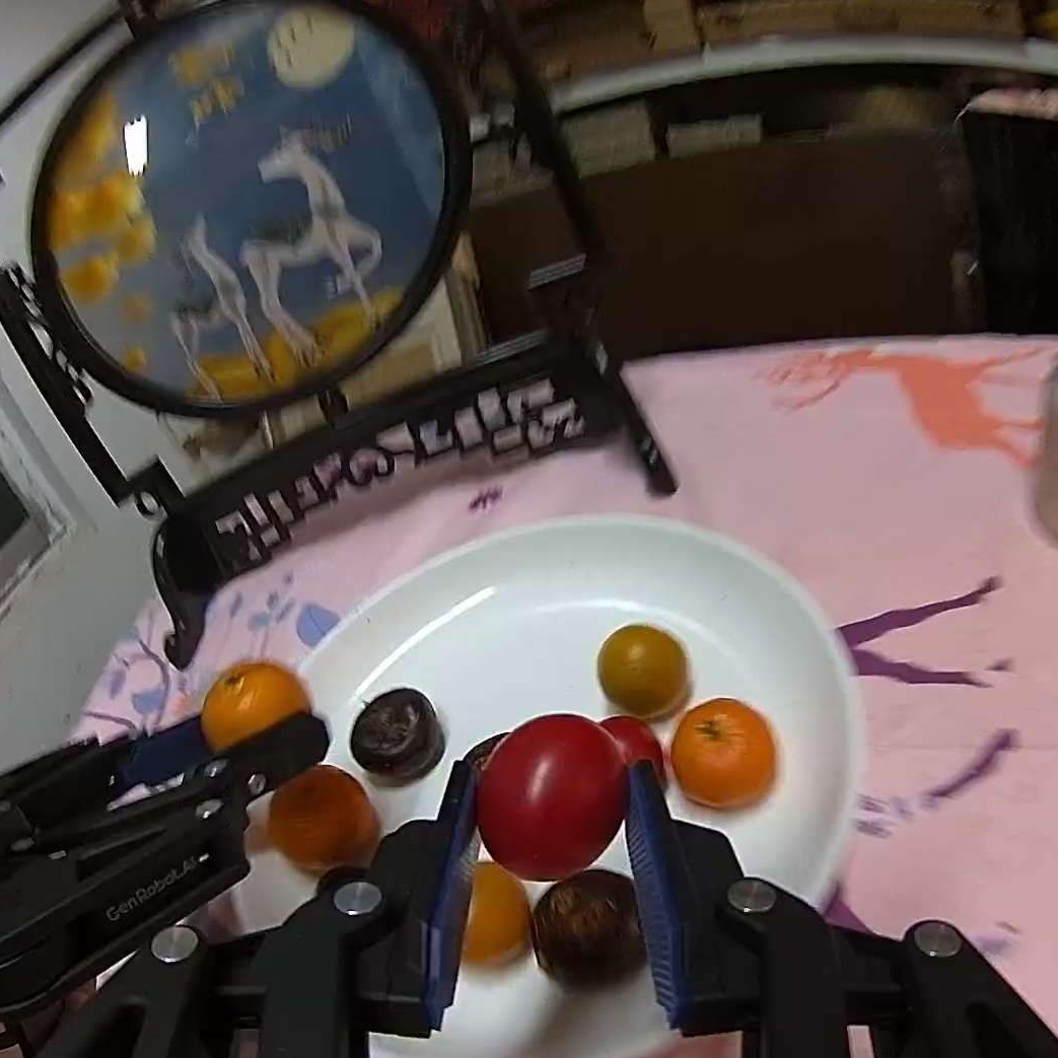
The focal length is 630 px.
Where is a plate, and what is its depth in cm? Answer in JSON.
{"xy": [769, 589], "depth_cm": 24.3}
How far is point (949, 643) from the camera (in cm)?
22.4
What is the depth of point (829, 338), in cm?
88.8
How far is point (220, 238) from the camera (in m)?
0.294
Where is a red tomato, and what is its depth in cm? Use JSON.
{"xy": [553, 794], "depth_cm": 10.7}
